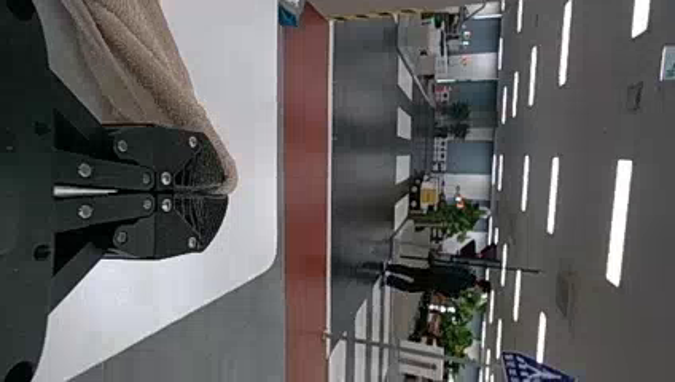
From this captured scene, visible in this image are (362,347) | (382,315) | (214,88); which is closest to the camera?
(214,88)

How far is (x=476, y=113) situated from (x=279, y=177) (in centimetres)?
1064.0

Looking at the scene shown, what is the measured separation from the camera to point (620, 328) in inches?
130.14

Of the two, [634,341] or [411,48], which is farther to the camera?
[411,48]

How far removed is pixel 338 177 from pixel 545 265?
4.510 m

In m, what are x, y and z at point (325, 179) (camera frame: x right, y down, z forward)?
(-0.157, -0.096, 3.175)

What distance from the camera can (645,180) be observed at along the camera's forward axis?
9.828 feet

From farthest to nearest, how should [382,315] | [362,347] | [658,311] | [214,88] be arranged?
1. [382,315]
2. [362,347]
3. [658,311]
4. [214,88]

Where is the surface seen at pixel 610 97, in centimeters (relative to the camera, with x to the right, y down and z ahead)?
(293.2, -100.4, 374.8)

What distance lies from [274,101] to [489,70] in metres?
12.228

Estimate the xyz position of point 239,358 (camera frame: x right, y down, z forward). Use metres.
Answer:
(-0.578, 0.950, 1.925)

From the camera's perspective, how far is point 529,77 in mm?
8191

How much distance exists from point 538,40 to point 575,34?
8.365ft

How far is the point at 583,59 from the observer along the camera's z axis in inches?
183.60

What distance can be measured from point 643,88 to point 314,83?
2957mm

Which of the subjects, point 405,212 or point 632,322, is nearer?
point 632,322

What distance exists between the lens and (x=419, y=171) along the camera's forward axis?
34.003ft

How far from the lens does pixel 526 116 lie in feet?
26.939

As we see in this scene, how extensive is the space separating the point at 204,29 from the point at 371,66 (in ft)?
14.527

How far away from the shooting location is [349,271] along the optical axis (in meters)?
3.974

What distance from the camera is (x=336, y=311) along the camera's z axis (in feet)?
11.856

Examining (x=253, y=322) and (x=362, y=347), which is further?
(x=362, y=347)

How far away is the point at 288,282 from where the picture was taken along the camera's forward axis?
8.353 feet
